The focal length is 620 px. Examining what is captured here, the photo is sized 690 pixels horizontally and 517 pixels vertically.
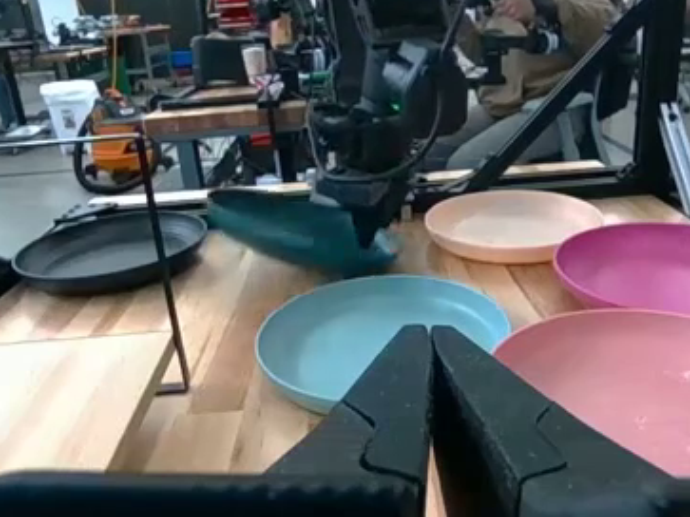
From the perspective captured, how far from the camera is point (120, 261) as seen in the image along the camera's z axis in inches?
27.24

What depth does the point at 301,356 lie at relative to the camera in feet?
1.533

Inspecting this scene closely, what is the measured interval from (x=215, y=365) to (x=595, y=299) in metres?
0.298

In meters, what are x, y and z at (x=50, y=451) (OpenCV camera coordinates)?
(-0.160, 0.105, 0.344)

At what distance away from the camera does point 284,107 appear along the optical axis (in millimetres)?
1773

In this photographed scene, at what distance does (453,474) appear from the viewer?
8.3cm

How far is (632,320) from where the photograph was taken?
42.5cm

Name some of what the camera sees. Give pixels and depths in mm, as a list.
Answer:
- teal plate (301, 229): 597 mm

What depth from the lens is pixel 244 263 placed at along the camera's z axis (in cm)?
67.1

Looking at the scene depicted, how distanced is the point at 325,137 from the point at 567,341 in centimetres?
30.1

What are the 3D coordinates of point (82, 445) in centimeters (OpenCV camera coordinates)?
(-14.4, 10.3, 34.9)

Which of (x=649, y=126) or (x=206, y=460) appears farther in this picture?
(x=649, y=126)

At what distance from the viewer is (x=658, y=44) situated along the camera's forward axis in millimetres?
687

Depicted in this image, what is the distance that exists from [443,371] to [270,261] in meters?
0.592

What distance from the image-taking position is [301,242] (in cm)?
59.8

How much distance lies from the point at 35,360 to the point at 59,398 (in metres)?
0.065

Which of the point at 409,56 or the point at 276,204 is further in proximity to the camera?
the point at 276,204

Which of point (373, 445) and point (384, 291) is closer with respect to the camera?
point (373, 445)
